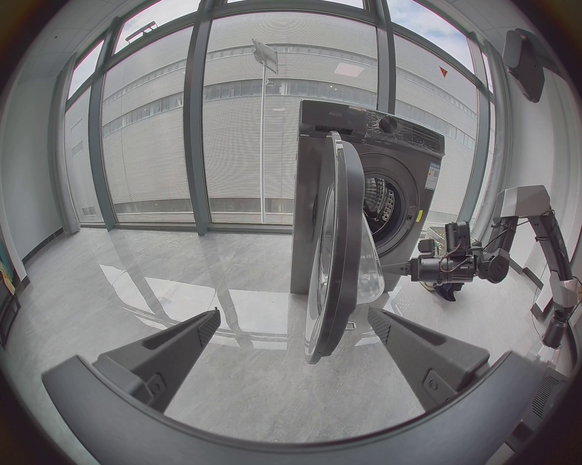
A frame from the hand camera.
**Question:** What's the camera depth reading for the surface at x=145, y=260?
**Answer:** 91.7 cm

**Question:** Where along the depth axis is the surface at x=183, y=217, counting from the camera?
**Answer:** 138.9 cm

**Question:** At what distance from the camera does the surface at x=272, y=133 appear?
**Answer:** 109.9 cm

